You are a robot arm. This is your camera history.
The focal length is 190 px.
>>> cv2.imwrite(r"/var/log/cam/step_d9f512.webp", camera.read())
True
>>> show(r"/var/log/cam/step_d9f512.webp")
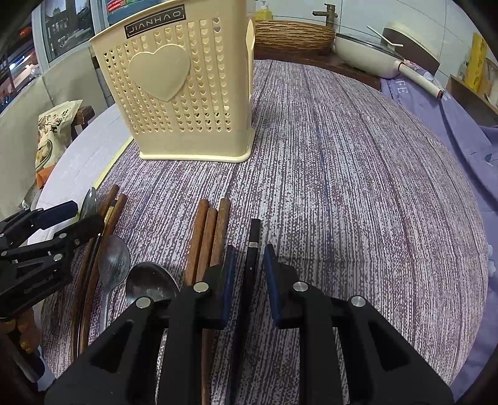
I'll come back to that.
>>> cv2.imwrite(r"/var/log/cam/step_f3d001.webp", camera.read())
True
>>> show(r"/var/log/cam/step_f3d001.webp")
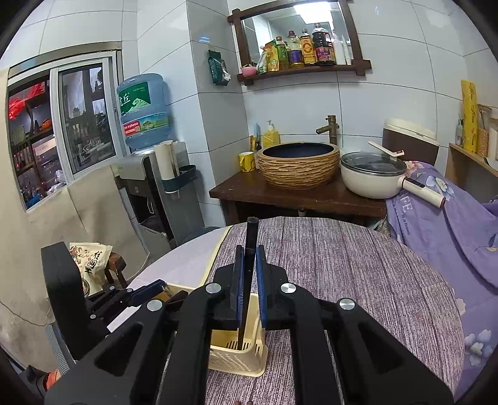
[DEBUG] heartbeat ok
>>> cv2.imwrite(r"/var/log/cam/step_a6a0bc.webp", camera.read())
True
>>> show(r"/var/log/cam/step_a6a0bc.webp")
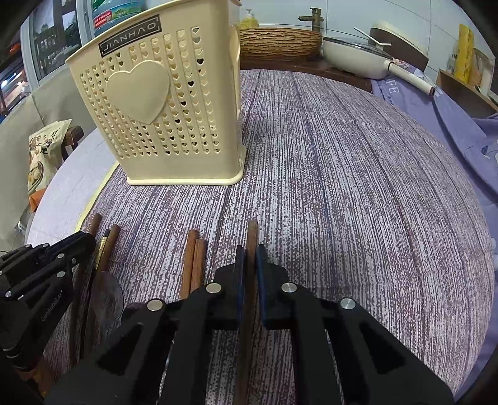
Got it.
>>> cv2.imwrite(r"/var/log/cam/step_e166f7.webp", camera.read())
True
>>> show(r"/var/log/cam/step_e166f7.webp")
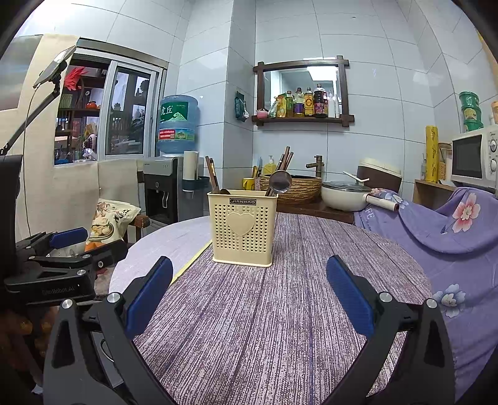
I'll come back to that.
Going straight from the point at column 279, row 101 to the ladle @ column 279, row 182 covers 1140 millimeters.
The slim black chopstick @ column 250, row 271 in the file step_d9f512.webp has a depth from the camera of 121 millimeters.
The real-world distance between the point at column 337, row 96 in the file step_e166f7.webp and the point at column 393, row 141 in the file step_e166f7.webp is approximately 517 millimeters.
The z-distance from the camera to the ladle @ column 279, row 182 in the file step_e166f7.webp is 382 millimeters.
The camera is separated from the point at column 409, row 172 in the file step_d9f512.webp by 176 millimeters.
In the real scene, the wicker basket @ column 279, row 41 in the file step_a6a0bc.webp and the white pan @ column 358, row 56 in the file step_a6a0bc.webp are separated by 279 millimeters, point to point.
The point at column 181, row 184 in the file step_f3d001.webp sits 863 millimeters from the camera.
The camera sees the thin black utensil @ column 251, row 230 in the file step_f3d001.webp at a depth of 119 millimeters.
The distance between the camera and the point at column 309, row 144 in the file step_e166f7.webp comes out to 1303 millimeters.
